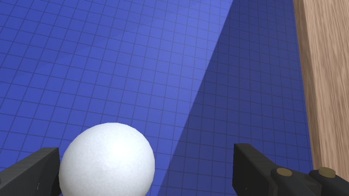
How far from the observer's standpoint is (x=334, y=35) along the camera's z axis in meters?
0.196

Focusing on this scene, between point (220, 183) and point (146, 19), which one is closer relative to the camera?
point (220, 183)

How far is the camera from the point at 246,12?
17.7 centimetres

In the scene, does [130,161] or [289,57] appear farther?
[289,57]

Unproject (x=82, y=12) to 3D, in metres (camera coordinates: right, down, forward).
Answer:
(-0.067, -0.063, 0.143)

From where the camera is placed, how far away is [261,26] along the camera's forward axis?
0.176 meters

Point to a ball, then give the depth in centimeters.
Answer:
[107, 162], 7.5 centimeters

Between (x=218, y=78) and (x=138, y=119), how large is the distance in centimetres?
6.8

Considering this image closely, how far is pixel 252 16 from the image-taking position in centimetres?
17.7

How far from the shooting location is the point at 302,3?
0.663 feet

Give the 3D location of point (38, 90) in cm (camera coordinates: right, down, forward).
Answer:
(-8.3, -0.5, 11.9)

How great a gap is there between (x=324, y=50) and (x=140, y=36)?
173 mm

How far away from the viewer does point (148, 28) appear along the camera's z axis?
0.150 m

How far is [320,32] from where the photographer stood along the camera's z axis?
0.193 m

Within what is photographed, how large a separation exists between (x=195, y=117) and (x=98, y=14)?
0.342ft

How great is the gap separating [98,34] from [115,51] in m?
0.018

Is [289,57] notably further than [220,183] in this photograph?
Yes

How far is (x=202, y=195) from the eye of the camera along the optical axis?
0.390 feet
